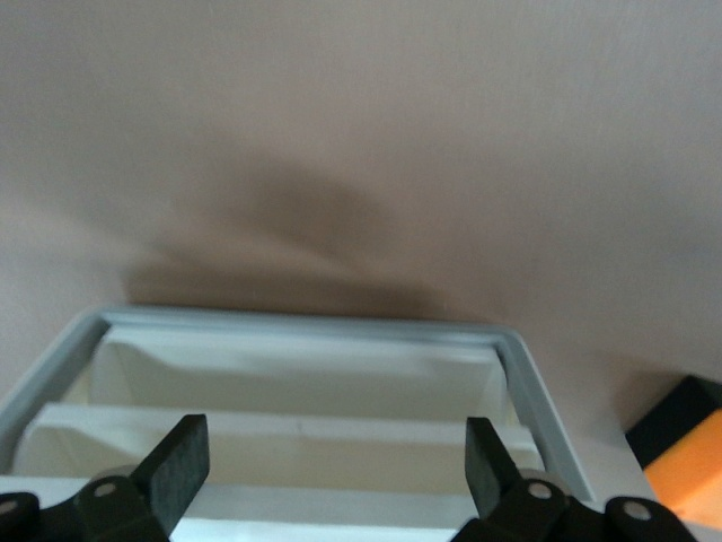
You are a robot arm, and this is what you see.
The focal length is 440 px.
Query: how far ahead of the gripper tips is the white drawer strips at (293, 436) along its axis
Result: Approx. 5.1 cm
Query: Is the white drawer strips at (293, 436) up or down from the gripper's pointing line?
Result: Down
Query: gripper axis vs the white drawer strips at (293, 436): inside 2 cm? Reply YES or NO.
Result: NO
